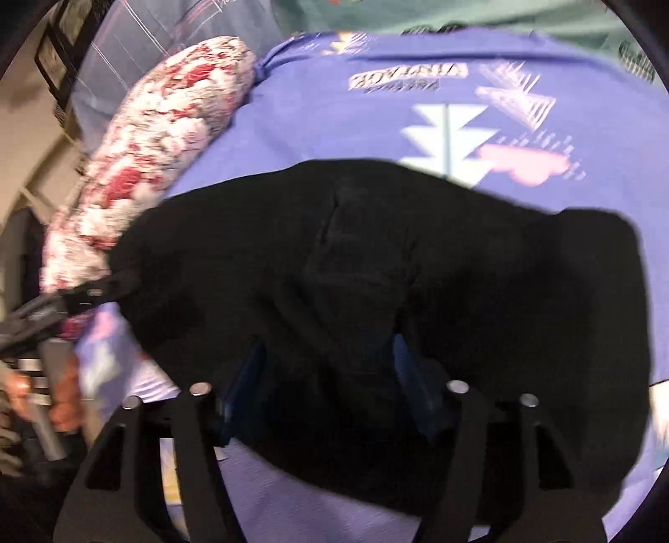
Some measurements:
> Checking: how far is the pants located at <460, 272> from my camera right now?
13.2 cm
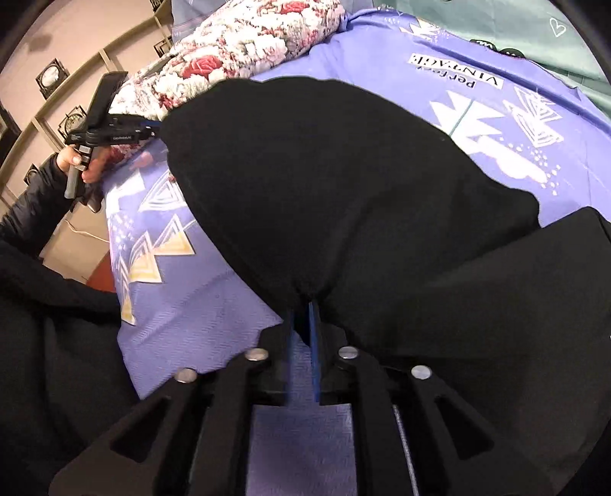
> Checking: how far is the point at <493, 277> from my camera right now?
10.5 cm
